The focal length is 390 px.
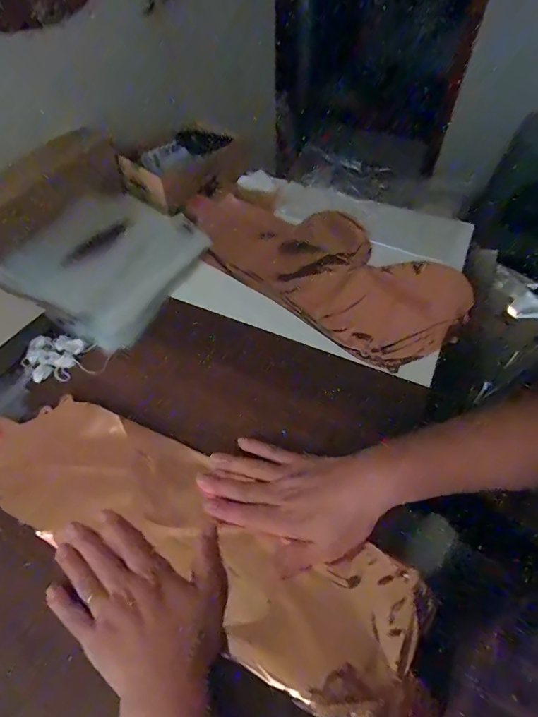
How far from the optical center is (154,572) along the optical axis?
1.059 feet

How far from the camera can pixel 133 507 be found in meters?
0.373

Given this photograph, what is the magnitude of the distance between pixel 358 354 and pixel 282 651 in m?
0.311

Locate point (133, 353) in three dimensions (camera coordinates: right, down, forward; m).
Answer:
(-0.165, -0.006, 0.480)

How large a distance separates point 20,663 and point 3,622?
0.036 m

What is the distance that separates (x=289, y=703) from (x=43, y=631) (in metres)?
0.197

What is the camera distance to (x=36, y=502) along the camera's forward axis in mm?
377

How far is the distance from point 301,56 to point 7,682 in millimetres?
685

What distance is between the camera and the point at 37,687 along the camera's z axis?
29.0cm

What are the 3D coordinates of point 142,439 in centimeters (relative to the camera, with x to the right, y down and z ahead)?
(-13.3, 8.5, 41.2)

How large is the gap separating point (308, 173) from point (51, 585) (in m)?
0.683

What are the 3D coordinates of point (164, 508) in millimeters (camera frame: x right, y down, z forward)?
(-98, 142, 372)

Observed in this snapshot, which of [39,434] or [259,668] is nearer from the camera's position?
[259,668]

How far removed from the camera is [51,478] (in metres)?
0.391

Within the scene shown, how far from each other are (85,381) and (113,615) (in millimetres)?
246

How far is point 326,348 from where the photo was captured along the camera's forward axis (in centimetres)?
49.4

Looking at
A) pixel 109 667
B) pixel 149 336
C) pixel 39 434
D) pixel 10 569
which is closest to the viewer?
pixel 109 667

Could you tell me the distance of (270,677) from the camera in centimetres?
29.5

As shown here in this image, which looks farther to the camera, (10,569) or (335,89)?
(335,89)

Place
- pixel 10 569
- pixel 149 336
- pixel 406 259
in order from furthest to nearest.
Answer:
pixel 406 259, pixel 149 336, pixel 10 569

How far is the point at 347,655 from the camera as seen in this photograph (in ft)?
1.002

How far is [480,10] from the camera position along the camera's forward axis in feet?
0.770
